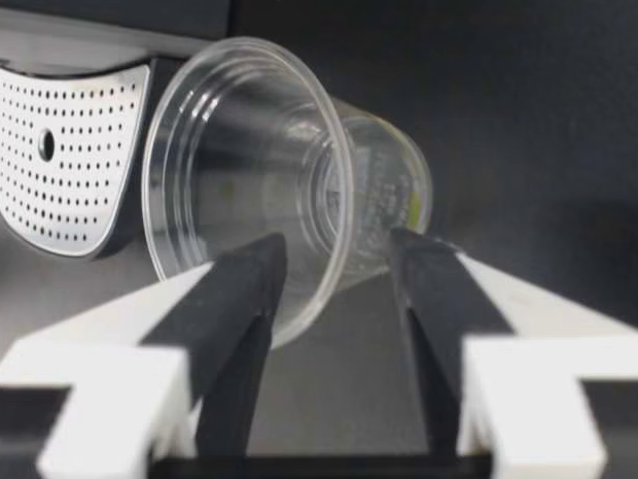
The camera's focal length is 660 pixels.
Please report the distance between the lens and the spot at pixel x=455, y=165.
Answer: 218 millimetres
Please report the distance between the lens and the spot at pixel x=558, y=106.
Answer: 195 millimetres
Please report the distance between the lens and the spot at pixel x=616, y=83.
Answer: 184 millimetres
Please report the distance between the lens and the spot at pixel x=70, y=32.
Answer: 249 millimetres
Please report the distance between the lens and the spot at pixel x=434, y=123.
Answer: 223 millimetres
Please report the distance between the lens and the spot at pixel x=382, y=89.
Answer: 237 millimetres
